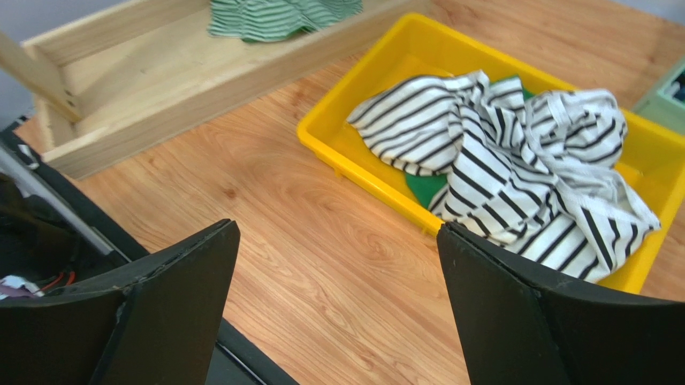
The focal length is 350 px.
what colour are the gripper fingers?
The gripper fingers are black.
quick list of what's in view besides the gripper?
yellow bin, striped cloths, wooden tray, wood-look surface
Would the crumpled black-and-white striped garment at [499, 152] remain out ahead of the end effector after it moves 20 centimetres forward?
no
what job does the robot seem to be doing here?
Looks like it's sorting or moving striped fabric items between containers.
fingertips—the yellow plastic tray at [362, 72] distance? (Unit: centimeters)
around 34 centimetres
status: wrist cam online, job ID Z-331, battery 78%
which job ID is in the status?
Z-331
